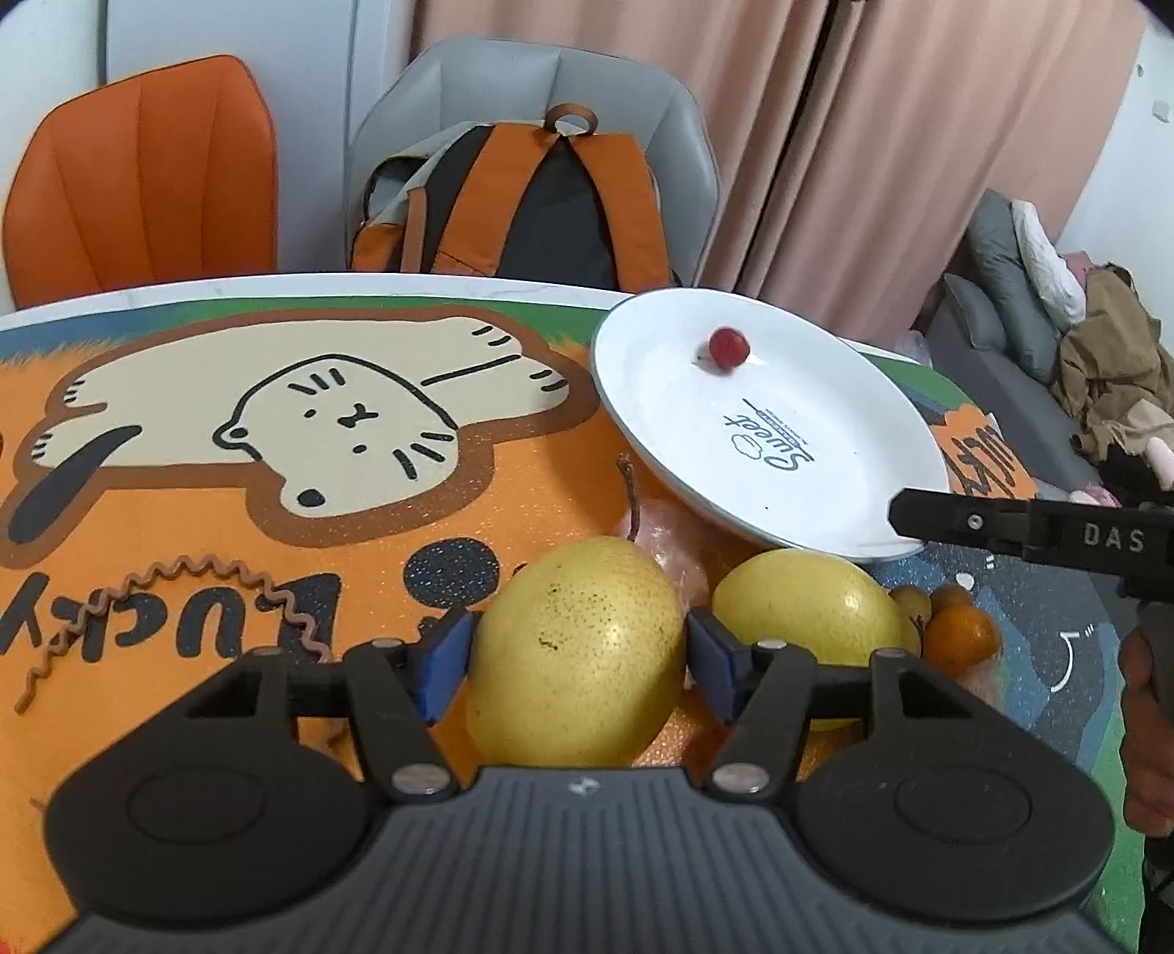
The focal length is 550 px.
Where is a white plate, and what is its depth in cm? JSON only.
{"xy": [797, 448], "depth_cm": 29.2}
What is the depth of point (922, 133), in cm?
115.1
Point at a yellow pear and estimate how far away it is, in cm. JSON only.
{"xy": [577, 667], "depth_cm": 11.7}
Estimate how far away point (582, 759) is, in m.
0.113
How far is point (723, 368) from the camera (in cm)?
31.8
